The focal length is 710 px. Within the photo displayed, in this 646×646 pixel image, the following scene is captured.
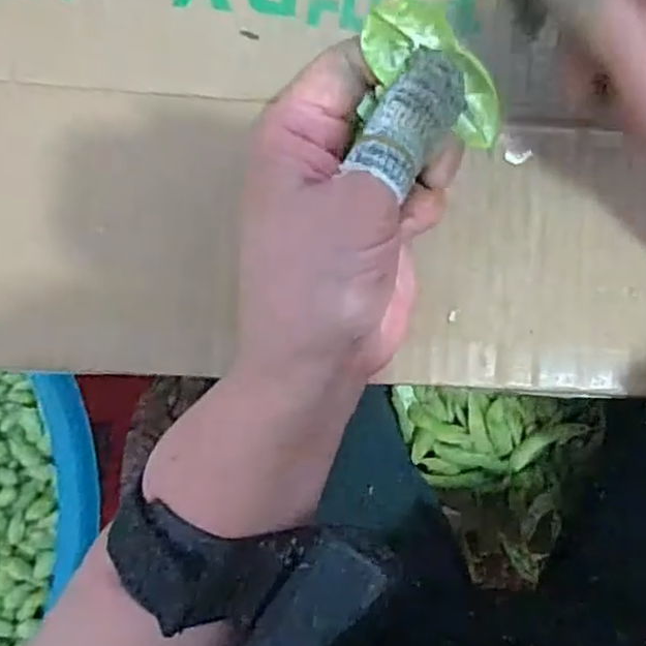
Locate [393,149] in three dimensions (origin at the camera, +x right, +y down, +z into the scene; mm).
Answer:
(24, -58, 230)

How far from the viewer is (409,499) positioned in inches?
20.36

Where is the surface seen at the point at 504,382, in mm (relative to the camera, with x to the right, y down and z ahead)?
(76, 25, 285)

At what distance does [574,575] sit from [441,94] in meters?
0.400

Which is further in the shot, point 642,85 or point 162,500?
point 162,500

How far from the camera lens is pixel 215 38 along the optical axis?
0.308m

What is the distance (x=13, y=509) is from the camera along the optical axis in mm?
483

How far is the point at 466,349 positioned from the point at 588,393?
2.09 inches

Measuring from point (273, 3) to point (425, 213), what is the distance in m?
0.126

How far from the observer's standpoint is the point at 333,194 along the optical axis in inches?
8.93

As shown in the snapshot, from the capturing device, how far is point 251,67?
306mm

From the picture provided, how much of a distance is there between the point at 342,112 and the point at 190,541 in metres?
0.155

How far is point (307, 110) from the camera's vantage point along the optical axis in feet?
0.790

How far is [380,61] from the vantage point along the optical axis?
24.0 centimetres

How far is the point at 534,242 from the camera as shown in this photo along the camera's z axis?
289mm

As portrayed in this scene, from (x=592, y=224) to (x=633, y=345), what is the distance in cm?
5.4

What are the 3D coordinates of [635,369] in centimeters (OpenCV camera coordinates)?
(12.7, 1.9, 27.1)

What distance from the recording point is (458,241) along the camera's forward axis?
291 mm

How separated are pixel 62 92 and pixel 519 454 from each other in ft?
1.299
